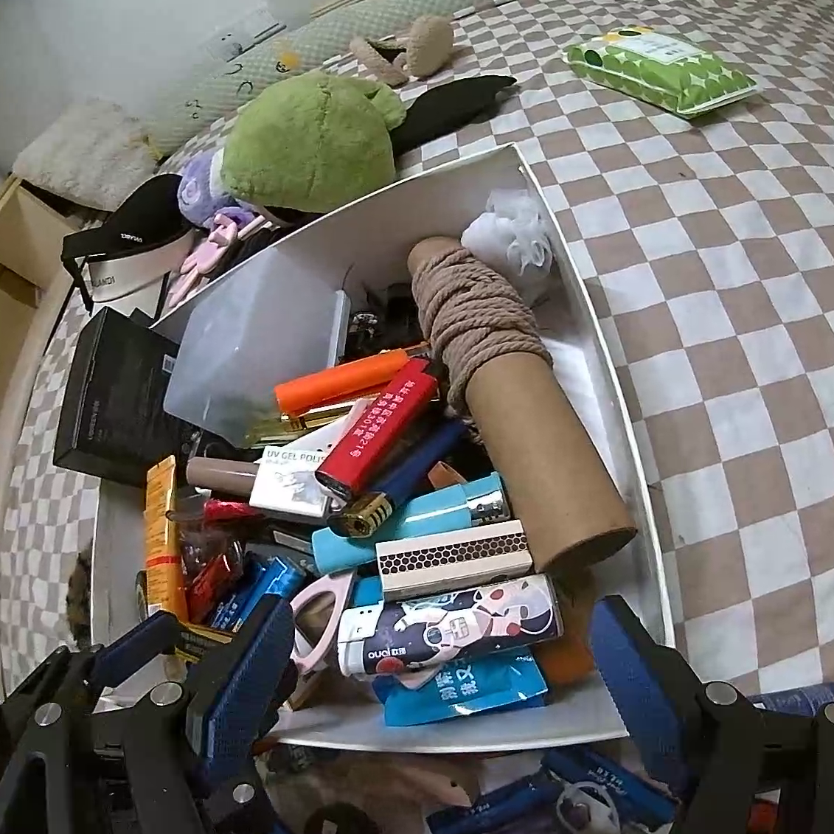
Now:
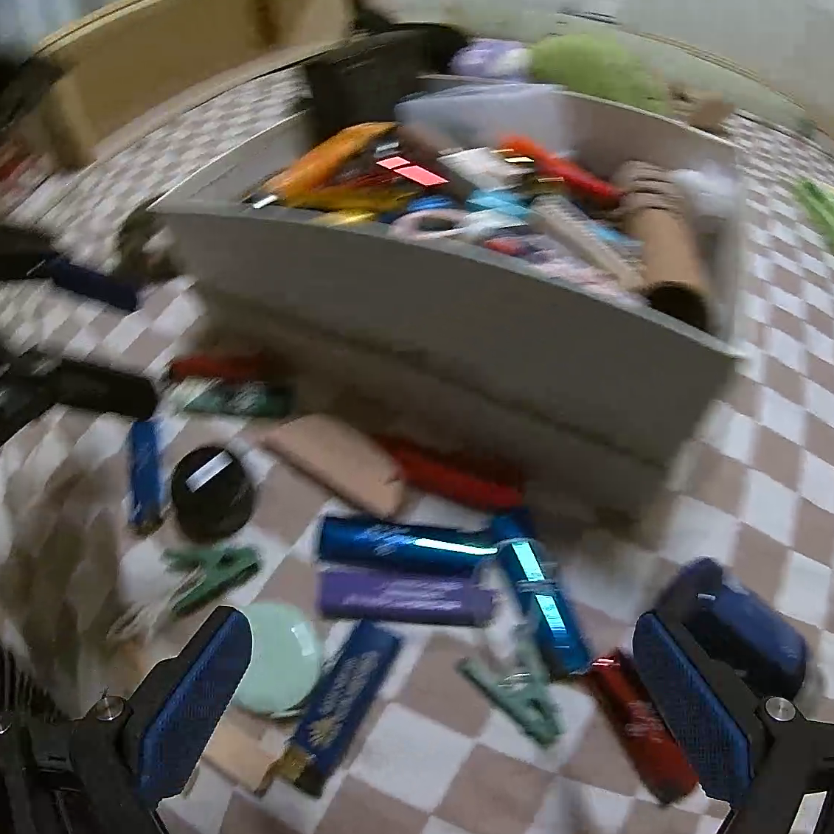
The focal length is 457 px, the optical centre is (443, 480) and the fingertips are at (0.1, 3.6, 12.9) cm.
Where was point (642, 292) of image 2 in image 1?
[544, 573]
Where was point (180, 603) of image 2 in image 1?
out of view
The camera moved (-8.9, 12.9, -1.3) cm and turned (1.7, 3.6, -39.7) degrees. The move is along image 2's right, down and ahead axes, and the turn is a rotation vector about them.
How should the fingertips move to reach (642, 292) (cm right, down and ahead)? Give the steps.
Match in image 1: (544, 573)
Lens distortion: too large to triangulate
Depth ~ 17.1 cm
Right of the camera ~ 8.6 cm
Down from the camera ~ -8.1 cm
From the fingertips = (right, down, depth) - fingertips = (8.6, -8.1, 17.1) - (0.1, 3.6, 12.9) = (8.5, -11.7, 4.2) cm
If I closed now, would that point be between the fingertips? no
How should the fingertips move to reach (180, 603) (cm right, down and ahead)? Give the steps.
Match in image 1: out of view, so can't triangulate
Depth ~ 18.4 cm
Right of the camera ~ -12.4 cm
Down from the camera ~ 5.8 cm
From the fingertips = (right, down, depth) - fingertips = (-12.4, 5.8, 18.4) - (0.1, 3.6, 12.9) = (-12.5, 2.2, 5.5) cm
If I closed now, would that point be between the fingertips? no
